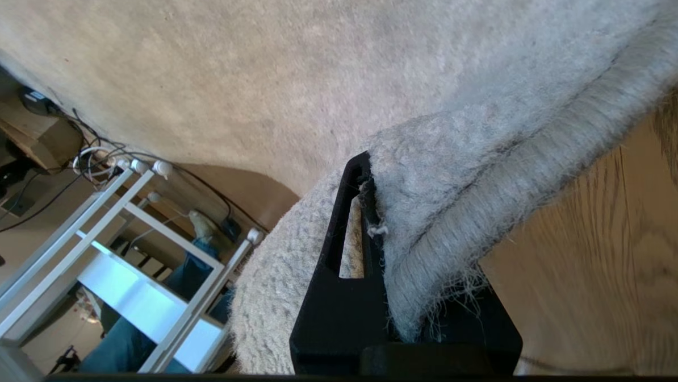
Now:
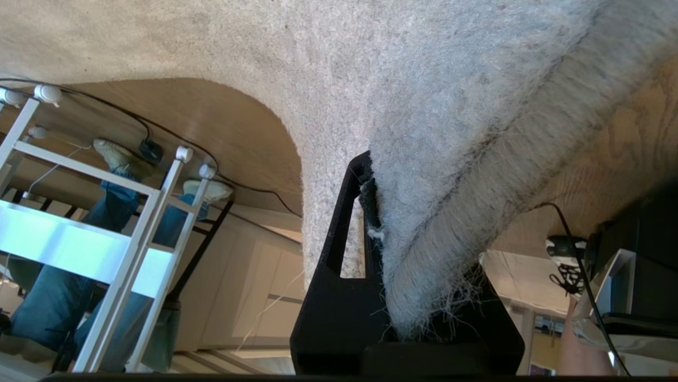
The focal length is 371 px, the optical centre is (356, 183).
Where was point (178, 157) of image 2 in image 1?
[249, 238]
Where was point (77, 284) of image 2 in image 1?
[141, 341]
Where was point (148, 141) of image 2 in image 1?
[229, 219]
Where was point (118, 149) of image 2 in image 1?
[207, 221]
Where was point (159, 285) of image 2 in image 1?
[201, 358]
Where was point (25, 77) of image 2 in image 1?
[151, 153]
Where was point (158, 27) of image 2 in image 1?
[239, 127]
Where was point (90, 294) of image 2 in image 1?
[144, 352]
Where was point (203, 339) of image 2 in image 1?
out of view
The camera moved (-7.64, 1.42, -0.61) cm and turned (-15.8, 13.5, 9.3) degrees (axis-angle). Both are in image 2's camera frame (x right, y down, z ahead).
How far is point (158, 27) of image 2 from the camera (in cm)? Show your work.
Same point in image 1: (239, 127)
Lens distortion: small
Corrected for the turn = (239, 127) rotated by (15.8, -13.5, -9.3) degrees = (99, 33)
Shift in x = 99 - 158 = -59 px
Pixels from centre = 99 - 356 = -257 px
Depth = (focal length · move right - pixels from centre · move ahead) / shift = (371 · (-7.64) - (-257) · (-0.61)) / (-59) = (-2834.44 - 156.77) / (-59) = -2991.21 / (-59) = 50.7 cm
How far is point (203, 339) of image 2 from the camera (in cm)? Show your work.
Same point in image 1: out of view, so can't triangulate
Depth by eye ≈ 215.4 cm
